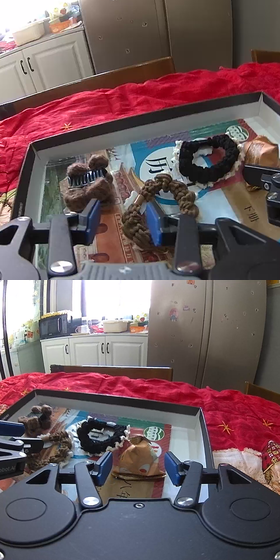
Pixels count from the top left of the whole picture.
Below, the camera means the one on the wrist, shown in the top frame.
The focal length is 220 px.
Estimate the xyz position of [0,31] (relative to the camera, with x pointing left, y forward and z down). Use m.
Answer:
(1.167, 1.390, -0.957)

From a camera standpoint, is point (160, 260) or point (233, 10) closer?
point (160, 260)

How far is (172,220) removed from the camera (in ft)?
0.33

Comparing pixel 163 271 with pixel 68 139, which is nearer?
pixel 163 271

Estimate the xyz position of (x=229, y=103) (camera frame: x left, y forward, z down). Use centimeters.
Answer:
(-11.8, 26.6, -4.9)

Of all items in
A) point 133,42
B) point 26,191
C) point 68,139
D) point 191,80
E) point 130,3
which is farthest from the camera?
point 133,42

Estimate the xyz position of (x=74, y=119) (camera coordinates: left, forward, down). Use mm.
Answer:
(100, 322, -32)

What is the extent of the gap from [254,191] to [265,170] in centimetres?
4.6

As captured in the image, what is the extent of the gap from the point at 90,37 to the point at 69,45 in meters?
0.39

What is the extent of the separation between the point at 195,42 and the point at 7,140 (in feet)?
3.91

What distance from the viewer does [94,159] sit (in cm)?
19.8

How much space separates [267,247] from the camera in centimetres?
6.2

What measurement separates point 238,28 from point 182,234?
4.971 ft

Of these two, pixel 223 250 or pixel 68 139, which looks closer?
pixel 223 250

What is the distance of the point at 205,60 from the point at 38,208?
51.80 inches

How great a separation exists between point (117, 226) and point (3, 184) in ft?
0.56

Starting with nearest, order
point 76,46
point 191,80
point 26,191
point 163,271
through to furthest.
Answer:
point 163,271
point 26,191
point 191,80
point 76,46

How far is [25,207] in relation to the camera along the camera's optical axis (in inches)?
7.02

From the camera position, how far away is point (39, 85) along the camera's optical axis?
144.0 cm

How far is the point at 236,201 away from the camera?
181 millimetres

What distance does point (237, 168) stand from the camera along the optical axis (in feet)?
0.61

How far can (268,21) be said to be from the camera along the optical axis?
0.93 m

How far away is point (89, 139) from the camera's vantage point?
0.25m
